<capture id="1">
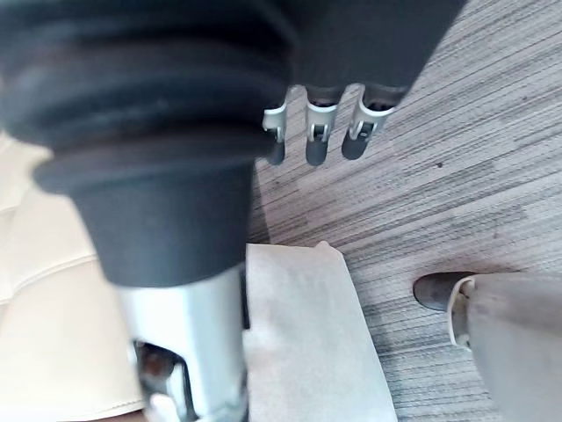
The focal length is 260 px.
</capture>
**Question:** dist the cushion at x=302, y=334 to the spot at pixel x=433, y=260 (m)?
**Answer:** 0.310

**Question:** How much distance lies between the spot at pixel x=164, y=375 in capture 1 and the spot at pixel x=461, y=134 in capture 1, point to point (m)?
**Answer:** 0.639

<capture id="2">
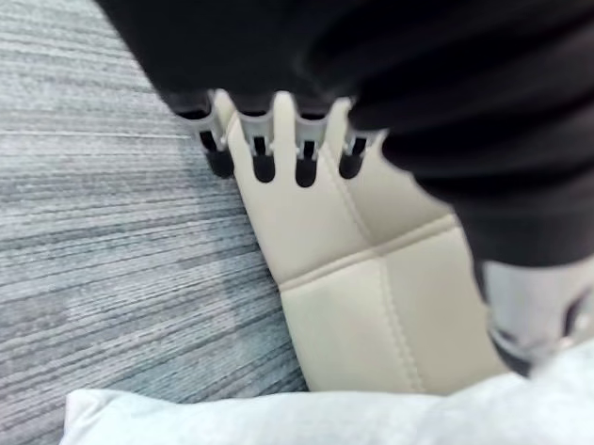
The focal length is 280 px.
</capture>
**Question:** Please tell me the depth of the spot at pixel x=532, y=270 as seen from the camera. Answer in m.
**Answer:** 0.067

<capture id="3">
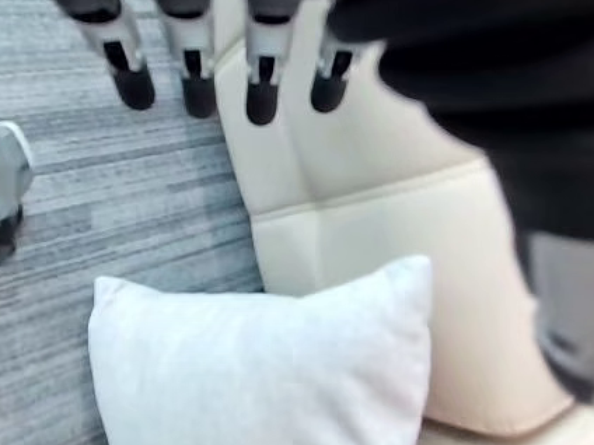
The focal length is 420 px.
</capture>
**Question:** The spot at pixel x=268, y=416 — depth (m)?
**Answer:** 0.283

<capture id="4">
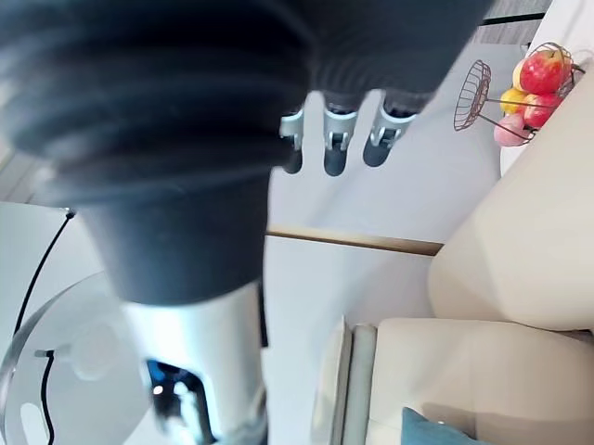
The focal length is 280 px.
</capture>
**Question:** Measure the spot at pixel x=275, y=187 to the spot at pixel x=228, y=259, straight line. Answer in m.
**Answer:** 1.063

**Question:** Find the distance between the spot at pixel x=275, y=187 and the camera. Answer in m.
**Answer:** 1.110

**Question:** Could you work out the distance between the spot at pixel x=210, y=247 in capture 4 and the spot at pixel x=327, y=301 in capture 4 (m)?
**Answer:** 0.863

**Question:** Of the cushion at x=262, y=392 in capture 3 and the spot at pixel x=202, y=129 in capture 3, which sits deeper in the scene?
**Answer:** spot at pixel x=202, y=129 in capture 3

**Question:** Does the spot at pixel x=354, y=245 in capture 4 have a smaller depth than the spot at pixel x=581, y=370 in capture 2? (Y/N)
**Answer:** N

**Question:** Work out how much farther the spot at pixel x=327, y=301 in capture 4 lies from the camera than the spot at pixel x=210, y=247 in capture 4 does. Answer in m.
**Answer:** 0.826

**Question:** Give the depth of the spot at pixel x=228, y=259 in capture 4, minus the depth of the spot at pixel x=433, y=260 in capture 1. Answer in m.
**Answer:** -0.423

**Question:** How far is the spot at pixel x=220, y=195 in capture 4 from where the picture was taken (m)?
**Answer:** 0.064

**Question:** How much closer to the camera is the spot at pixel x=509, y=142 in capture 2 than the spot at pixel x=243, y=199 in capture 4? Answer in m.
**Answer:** 0.028

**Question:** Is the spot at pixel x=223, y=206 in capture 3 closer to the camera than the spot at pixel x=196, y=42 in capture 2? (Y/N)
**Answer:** N

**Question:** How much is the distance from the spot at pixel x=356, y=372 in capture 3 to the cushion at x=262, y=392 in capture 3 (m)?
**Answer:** 0.067

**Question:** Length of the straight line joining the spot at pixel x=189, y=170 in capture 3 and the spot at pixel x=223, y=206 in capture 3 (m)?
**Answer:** 0.066

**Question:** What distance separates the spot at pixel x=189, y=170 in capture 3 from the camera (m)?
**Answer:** 0.537

